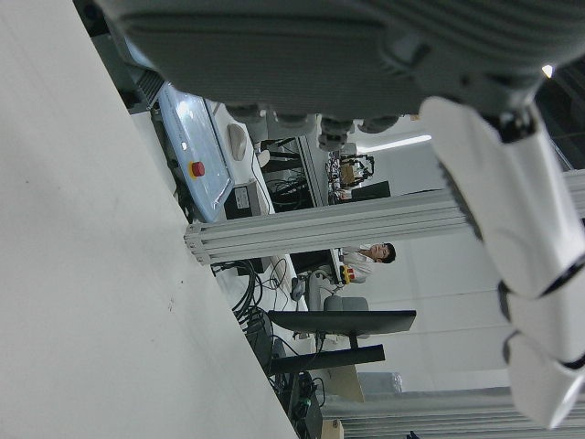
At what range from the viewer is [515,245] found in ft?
0.329

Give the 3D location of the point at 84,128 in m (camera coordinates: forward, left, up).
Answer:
(0.433, 0.215, 0.093)

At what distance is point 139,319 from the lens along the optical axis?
49.5 cm

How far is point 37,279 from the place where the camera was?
14.17 inches

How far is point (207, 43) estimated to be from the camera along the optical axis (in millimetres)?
81

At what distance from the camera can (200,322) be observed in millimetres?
642

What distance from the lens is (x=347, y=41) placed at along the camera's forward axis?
7.6 cm

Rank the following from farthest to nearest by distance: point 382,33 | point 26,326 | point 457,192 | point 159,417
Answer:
point 159,417 > point 26,326 > point 457,192 > point 382,33

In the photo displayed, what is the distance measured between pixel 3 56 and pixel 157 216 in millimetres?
260

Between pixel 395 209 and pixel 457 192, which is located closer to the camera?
pixel 457 192

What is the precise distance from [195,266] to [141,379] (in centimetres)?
20.4

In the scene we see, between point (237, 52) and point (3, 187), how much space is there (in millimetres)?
339

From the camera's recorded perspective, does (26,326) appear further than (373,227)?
No

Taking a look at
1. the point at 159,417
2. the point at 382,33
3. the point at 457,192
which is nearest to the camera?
the point at 382,33

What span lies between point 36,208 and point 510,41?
0.398 metres

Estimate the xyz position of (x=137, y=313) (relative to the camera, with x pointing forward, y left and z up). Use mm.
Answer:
(493, 183, -110)

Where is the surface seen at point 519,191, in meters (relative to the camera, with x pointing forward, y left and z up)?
(0.091, -0.049, 0.006)

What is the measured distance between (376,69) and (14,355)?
0.370 meters

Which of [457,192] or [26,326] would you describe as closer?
[457,192]

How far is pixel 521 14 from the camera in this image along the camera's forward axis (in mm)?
61

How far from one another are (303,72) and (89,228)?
0.405 metres

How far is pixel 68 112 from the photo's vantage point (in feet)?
1.349

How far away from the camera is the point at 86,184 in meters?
0.430
